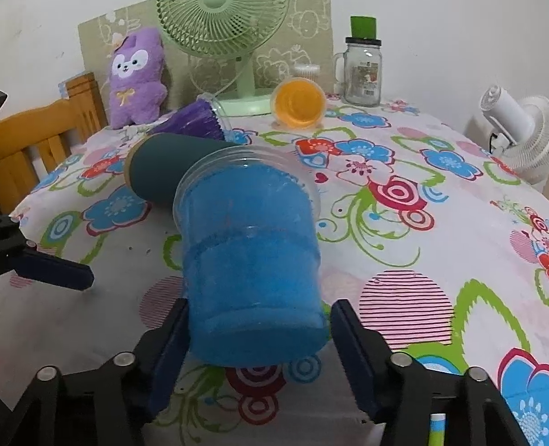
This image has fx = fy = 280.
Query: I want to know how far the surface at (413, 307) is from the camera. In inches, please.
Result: 5.3 inches
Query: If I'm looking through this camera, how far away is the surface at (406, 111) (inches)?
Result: 19.1 inches
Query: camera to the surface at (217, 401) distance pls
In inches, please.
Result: 4.0 inches
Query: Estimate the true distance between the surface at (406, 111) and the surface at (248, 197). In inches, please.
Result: 20.2 inches
